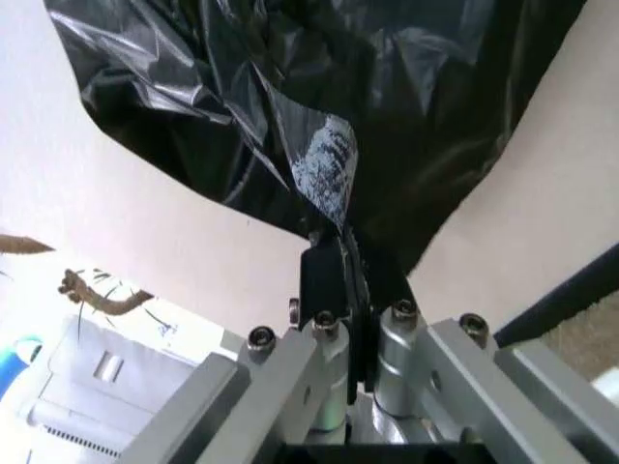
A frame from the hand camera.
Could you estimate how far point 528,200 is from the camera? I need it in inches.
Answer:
15.2 inches.
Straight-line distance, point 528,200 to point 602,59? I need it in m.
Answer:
It's about 0.130 meters.
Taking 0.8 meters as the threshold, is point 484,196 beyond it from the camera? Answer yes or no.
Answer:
No
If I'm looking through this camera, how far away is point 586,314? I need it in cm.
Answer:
It's roughly 45.1 centimeters from the lens.
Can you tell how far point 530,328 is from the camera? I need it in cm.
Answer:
50.2 centimeters or so.
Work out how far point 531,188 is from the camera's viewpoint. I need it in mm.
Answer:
Depth: 376 millimeters.
